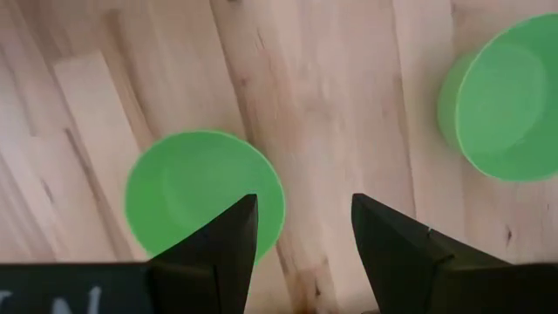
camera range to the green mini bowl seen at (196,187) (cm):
25.0
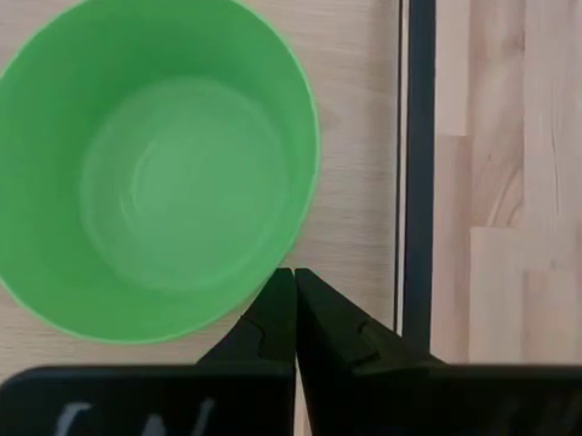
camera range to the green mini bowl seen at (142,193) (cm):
17.0
